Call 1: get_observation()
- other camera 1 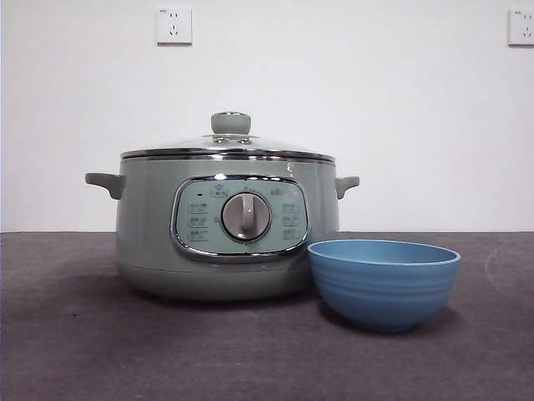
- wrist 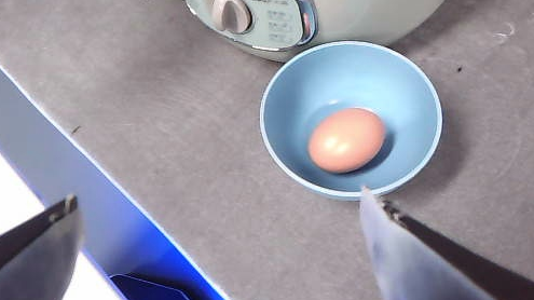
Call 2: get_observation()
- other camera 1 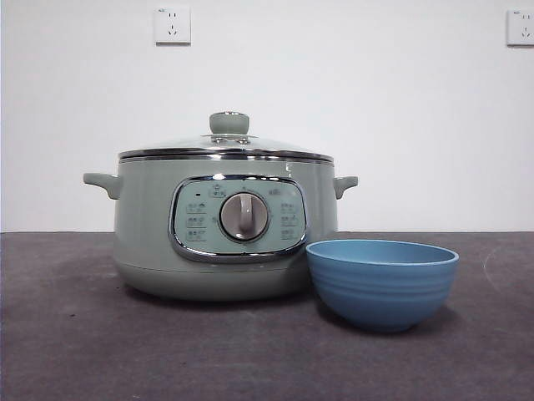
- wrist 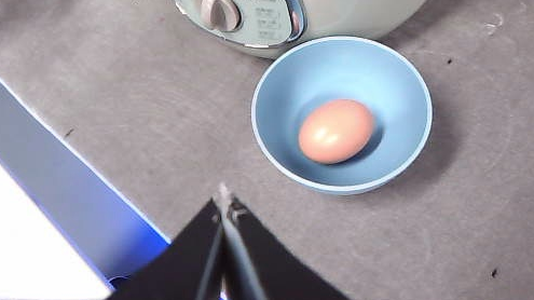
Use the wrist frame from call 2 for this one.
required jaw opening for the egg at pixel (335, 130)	57 mm
